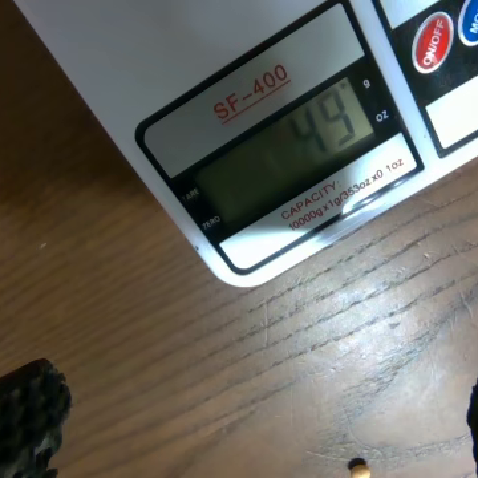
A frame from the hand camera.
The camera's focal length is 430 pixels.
Calculate the distance from the white rounded-rectangular digital scale seen at column 288, row 110 to the display seen at column 300, row 145. In centimetres, please.
1.1 cm
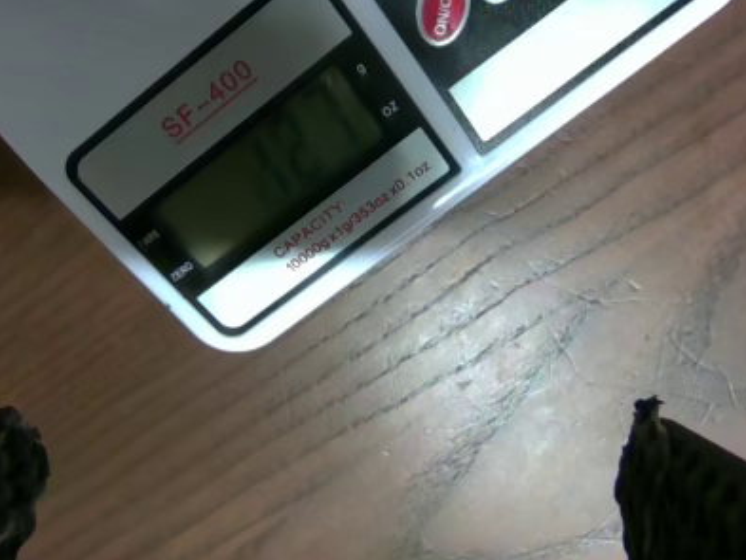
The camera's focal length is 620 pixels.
Calculate the distance from the display seen at column 283, row 162 to the white rounded-rectangular digital scale seen at column 266, row 84. In centimetres, please.
1.7 cm
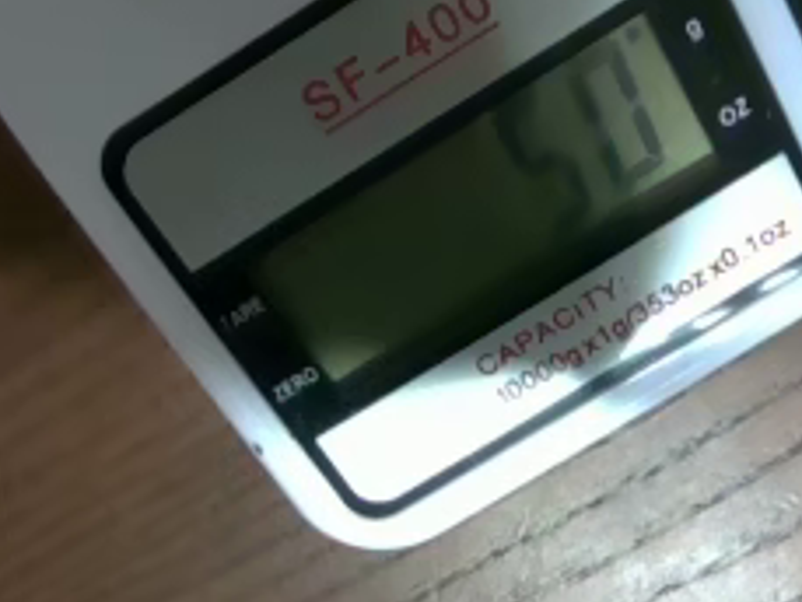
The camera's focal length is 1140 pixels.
Calculate the distance from the display seen at column 485, row 215 to the white rounded-rectangular digital scale seen at column 506, row 50. In centimetres, please.
1.8 cm
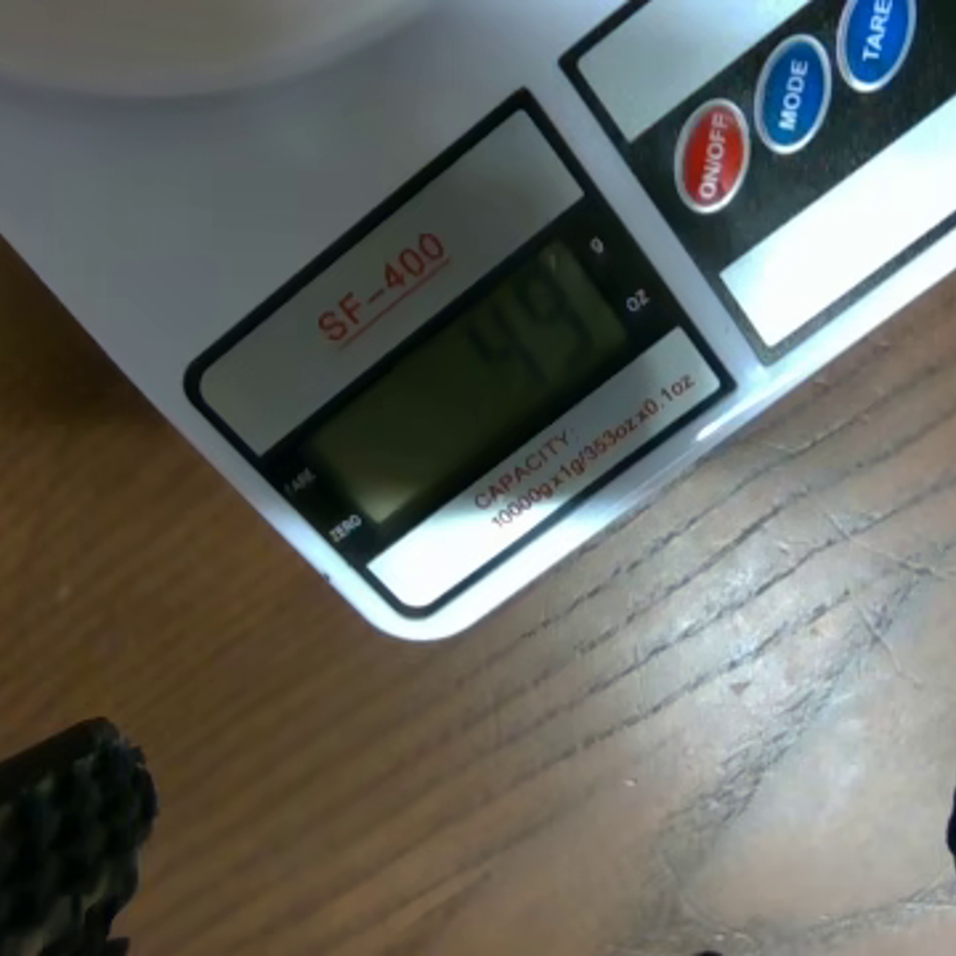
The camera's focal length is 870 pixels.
Calculate the distance from the display seen at column 495, row 373 to the white rounded-rectangular digital scale seen at column 460, row 266. In centimetres, please.
1.7 cm
